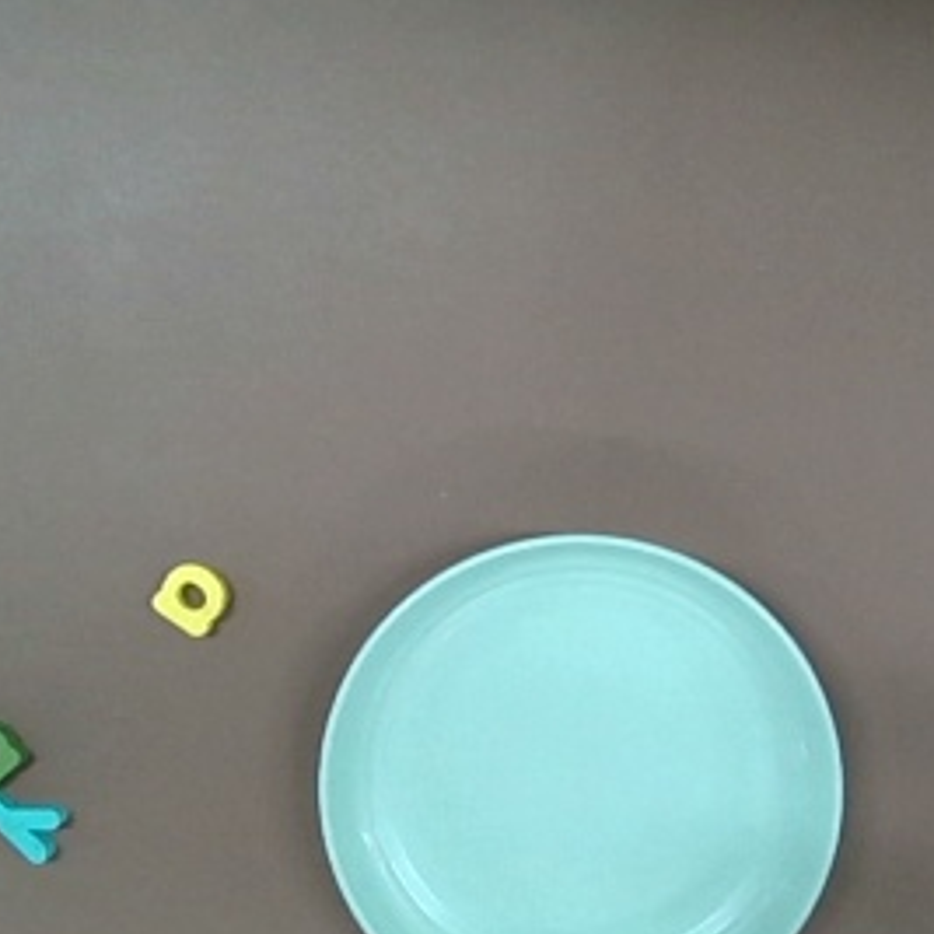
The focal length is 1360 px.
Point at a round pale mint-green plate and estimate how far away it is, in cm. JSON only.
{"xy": [582, 760], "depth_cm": 53.6}
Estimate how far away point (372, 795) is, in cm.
53.2
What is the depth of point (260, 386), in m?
0.524
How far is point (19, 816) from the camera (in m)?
0.537
